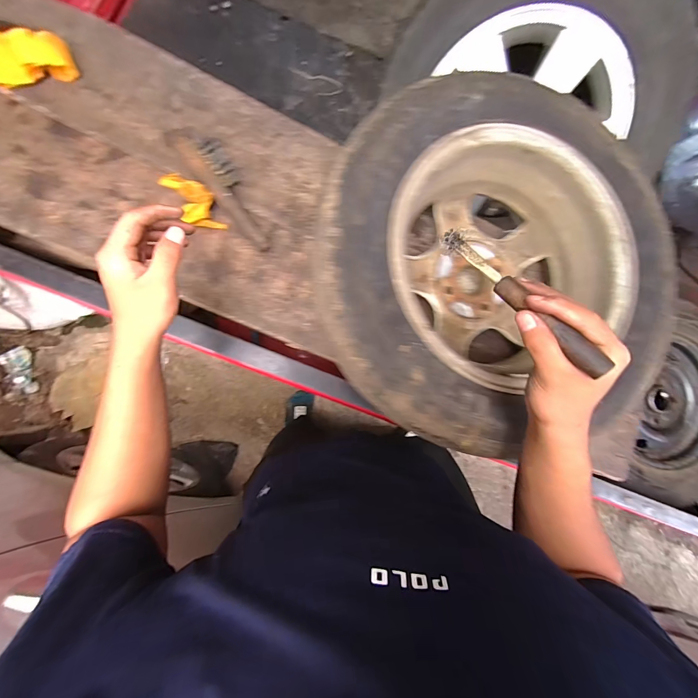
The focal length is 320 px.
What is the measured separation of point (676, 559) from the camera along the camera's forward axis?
1.48 m

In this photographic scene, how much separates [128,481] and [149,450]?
0.03m

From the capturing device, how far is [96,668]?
169 mm

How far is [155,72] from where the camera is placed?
486 mm

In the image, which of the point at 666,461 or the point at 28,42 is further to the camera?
the point at 666,461

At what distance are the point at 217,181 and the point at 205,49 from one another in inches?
25.60

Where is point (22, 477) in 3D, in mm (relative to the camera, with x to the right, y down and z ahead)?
(-809, 318, 814)

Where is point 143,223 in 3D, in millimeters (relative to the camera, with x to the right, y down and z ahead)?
(-184, -113, 291)

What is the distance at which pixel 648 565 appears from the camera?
1.47 meters

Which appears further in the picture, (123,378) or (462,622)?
(123,378)

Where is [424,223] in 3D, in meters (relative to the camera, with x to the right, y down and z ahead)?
(0.130, -0.215, 0.547)

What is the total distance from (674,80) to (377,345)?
0.68 m

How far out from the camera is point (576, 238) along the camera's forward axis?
48.8 cm

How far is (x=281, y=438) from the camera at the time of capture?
721 millimetres

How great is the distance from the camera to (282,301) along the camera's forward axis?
0.51m

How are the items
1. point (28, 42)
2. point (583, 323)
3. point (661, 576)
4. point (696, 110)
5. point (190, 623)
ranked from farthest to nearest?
point (661, 576) > point (696, 110) > point (28, 42) > point (583, 323) > point (190, 623)

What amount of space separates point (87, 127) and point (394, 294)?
0.51 metres

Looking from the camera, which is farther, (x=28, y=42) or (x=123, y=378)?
(x=28, y=42)

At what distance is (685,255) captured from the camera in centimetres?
105.0

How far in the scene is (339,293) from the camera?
370 millimetres

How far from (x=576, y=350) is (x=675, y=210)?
128.6cm

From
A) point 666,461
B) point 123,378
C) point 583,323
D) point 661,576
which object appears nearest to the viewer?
point 583,323

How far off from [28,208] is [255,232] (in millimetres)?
298
